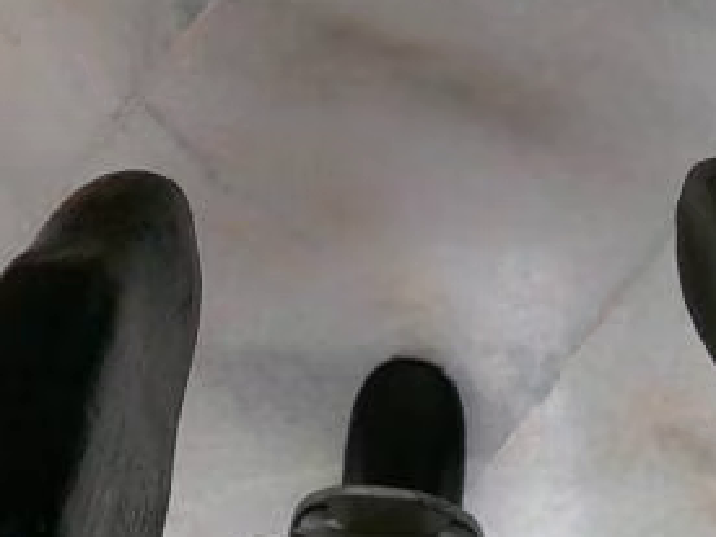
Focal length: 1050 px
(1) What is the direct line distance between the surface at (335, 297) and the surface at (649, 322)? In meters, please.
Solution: 0.192 meters
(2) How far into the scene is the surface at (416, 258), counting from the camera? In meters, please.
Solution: 0.658 meters
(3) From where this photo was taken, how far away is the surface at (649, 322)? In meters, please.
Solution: 0.649 meters
